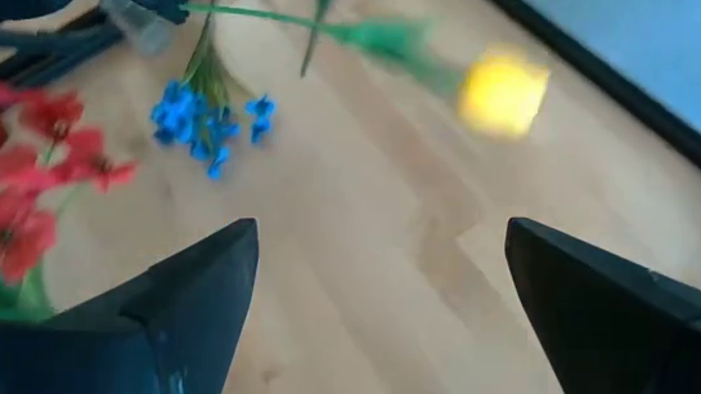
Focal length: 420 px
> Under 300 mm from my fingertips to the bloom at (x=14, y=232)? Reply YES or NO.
YES
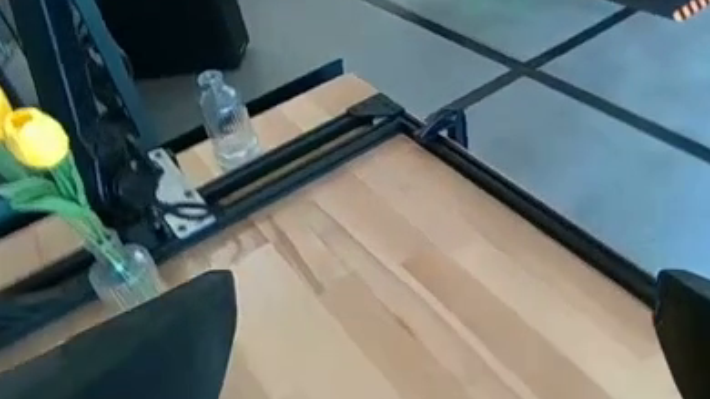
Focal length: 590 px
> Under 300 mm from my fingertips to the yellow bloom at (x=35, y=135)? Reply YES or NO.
NO
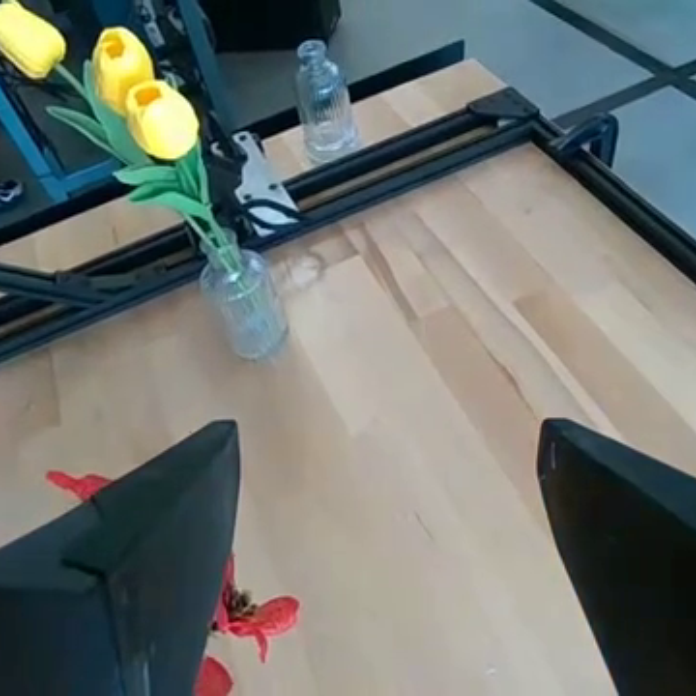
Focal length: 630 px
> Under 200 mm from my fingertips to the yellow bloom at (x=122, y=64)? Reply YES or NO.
NO
